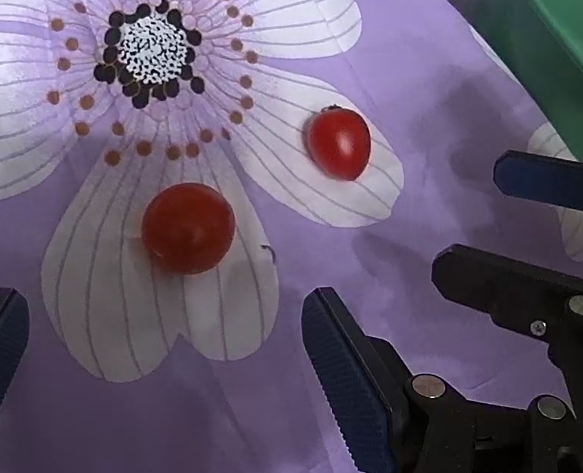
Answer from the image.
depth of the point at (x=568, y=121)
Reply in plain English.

The point at (x=568, y=121) appears at a camera distance of 224 mm.

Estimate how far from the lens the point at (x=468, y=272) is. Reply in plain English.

The point at (x=468, y=272) has a depth from the camera of 128 mm.

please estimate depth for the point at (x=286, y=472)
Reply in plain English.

Measured from the camera, the point at (x=286, y=472) is 144 mm away.

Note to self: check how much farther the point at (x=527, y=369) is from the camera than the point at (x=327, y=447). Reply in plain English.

The point at (x=527, y=369) sits deeper in the scene than the point at (x=327, y=447), by 33 mm.

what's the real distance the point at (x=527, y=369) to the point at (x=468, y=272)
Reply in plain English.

A string stretched from the point at (x=527, y=369) to the point at (x=468, y=272) would measure 95 mm.

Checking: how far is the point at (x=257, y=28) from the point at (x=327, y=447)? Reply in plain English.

The direct distance between the point at (x=257, y=28) and the point at (x=327, y=447) works out to 180 mm.

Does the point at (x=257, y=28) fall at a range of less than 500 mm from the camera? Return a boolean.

True

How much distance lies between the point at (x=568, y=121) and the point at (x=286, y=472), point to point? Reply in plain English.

distance from the point at (x=568, y=121) to the point at (x=286, y=472) is roughly 223 mm

